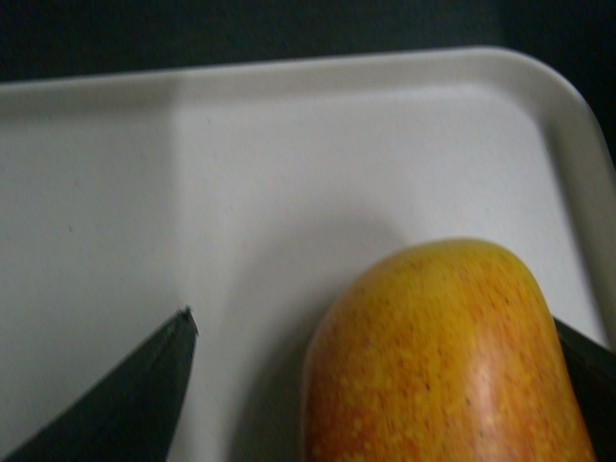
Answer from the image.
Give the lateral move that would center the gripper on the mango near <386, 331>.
For the mango near <386, 331>: 0.3 centimetres to the right.

